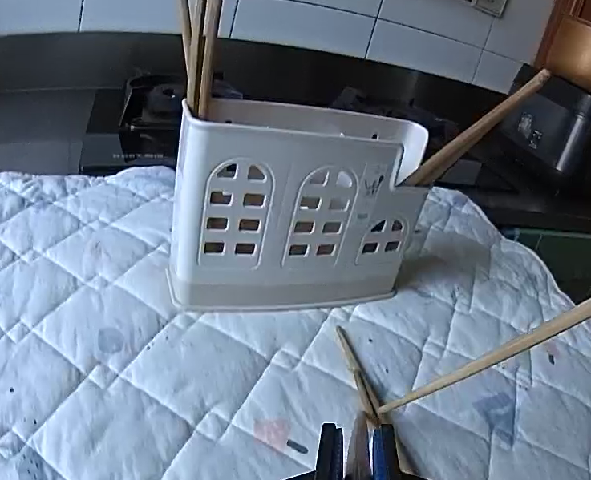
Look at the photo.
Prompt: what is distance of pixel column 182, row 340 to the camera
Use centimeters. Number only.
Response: 32.8

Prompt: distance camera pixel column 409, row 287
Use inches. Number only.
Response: 17.5

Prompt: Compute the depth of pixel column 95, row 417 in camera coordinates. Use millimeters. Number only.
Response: 257

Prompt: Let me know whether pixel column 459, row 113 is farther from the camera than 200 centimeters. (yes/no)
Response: no

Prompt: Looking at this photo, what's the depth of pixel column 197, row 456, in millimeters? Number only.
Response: 249

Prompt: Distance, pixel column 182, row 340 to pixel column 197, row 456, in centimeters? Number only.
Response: 9.6

